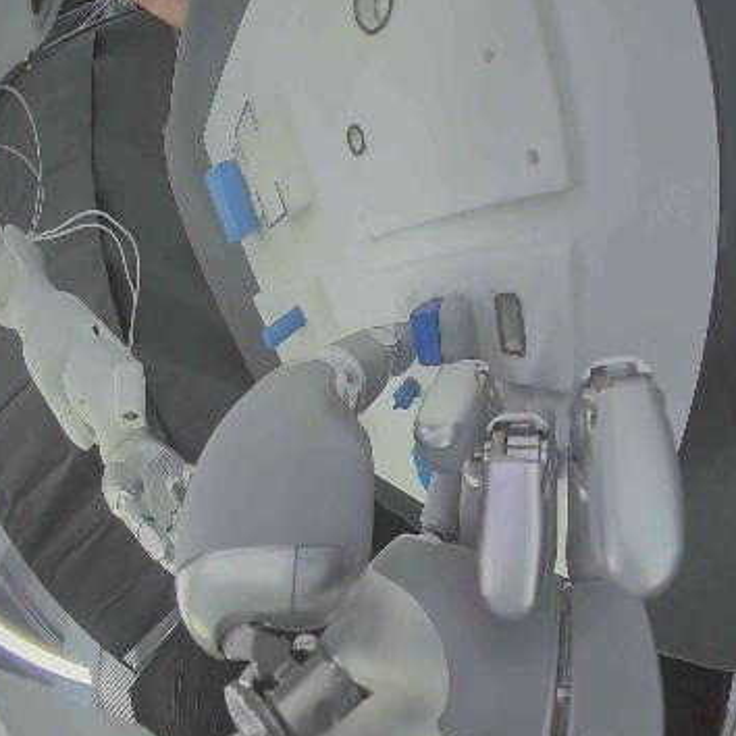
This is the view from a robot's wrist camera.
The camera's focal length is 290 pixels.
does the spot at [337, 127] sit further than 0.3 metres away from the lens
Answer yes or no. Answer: No.
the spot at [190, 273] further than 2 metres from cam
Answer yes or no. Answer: No.
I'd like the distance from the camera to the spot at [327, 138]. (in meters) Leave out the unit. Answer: 0.138
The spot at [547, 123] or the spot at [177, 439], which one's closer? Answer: spot at [547, 123]
